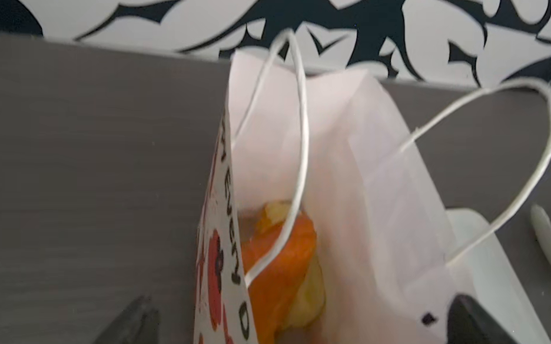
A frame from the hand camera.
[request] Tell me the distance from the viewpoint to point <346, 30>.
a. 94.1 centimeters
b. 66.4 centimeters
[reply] b
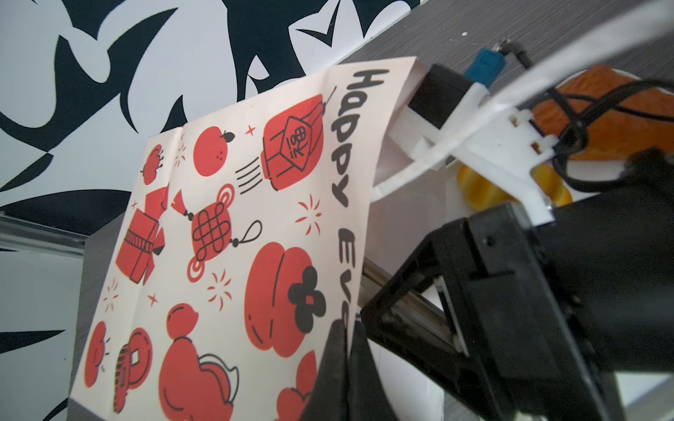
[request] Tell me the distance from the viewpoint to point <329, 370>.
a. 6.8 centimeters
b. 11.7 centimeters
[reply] a
